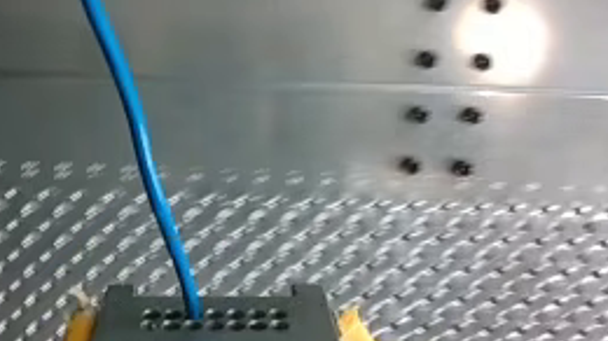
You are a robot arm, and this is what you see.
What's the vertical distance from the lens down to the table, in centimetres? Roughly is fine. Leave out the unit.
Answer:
41
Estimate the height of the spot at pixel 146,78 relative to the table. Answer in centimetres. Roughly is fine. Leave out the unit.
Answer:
0
